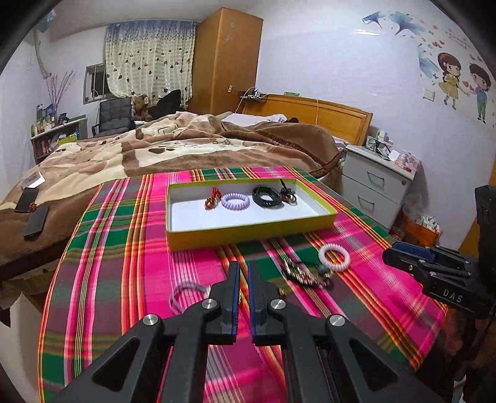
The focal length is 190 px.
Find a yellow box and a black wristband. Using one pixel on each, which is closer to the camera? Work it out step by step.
Yellow box: pixel (190, 219), depth: about 30.7 cm
Black wristband: pixel (260, 200), depth: about 35.5 cm
Compare the depths: 30.7 < 35.5
Closer: yellow box
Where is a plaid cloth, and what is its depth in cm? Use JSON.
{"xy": [117, 272], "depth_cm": 19.3}
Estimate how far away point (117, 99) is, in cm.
164.6
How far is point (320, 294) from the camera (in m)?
0.205
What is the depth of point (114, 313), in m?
0.147
